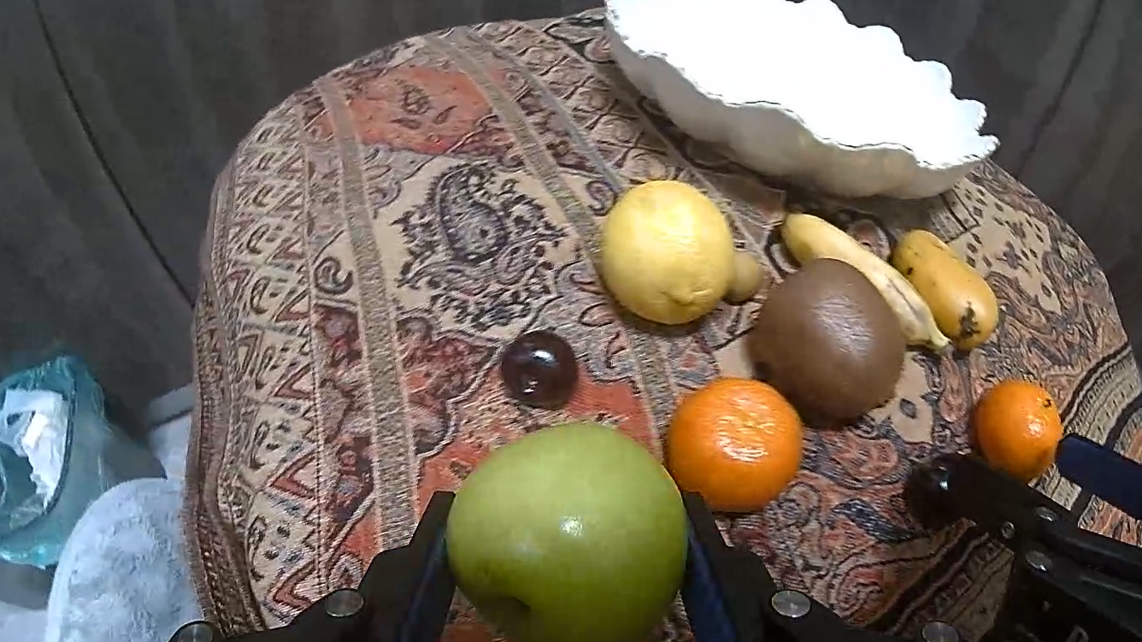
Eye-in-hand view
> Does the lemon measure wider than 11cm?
No.
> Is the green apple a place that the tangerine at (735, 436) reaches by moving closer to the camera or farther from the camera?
Closer.
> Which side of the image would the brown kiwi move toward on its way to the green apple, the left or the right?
Left.
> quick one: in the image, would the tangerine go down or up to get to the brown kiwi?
Up.
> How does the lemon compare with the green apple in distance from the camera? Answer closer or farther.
Farther.
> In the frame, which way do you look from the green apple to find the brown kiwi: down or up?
Up.
